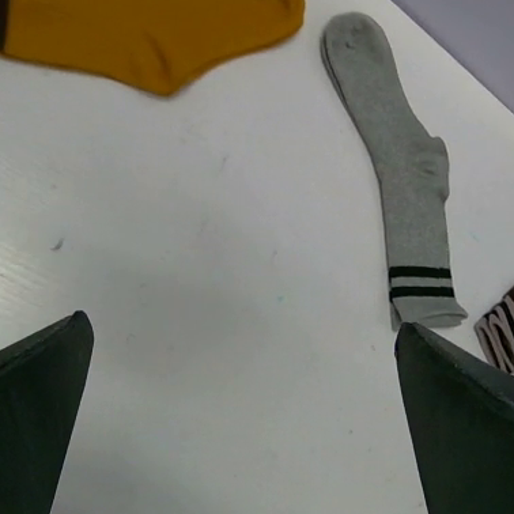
> Tell me how far the end effector's fingertips are from the light grey striped sock at [403, 170]. I need it in inches. Leave out the unit.
15.8
> Tell me how far the end effector's fingertips are from the mustard-yellow sock at [146, 27]. I need it in inches. Leave out the unit.
13.1
